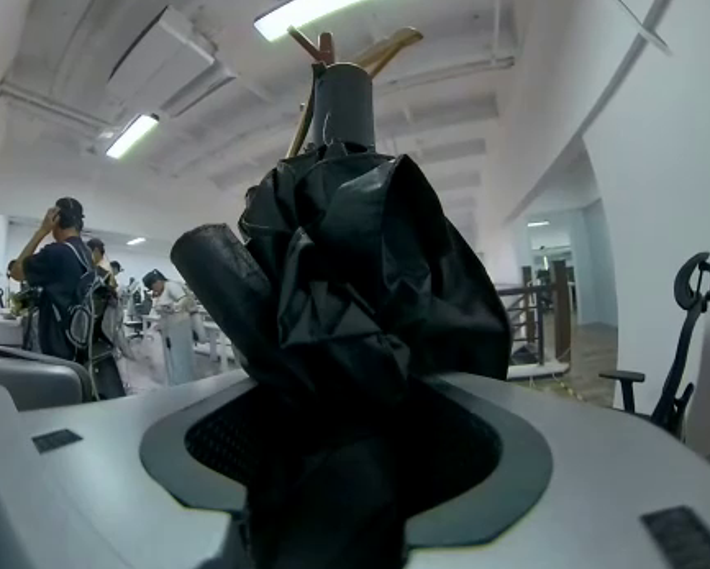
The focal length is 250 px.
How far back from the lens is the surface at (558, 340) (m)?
Relative to the camera, the surface at (558, 340) sits at a depth of 2.273 metres.
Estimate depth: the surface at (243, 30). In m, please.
The camera sees the surface at (243, 30) at a depth of 1.309 metres.
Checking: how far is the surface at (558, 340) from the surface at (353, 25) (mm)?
The surface at (558, 340) and the surface at (353, 25) are 3741 millimetres apart.
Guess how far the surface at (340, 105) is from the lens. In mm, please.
From the lens, the surface at (340, 105) is about 98 millimetres away.
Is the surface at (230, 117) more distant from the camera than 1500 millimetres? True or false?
true
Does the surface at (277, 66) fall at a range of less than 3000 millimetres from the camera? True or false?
true
